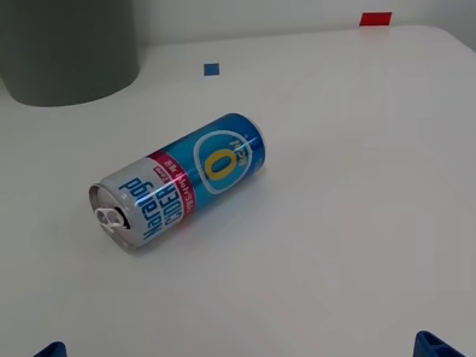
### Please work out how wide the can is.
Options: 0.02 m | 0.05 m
0.05 m

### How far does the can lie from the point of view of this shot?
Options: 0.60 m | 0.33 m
0.33 m

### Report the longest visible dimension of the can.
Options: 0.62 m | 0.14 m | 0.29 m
0.14 m

